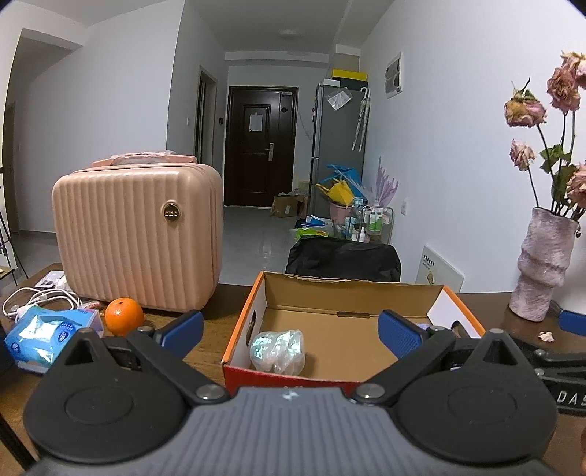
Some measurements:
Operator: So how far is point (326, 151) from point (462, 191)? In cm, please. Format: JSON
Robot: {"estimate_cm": 192}
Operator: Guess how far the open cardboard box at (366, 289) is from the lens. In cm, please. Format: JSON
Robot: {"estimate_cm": 45}
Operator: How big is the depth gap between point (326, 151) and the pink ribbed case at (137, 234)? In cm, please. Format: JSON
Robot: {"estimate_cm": 244}
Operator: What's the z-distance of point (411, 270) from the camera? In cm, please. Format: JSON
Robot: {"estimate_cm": 158}
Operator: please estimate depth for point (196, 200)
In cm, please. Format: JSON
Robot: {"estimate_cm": 36}
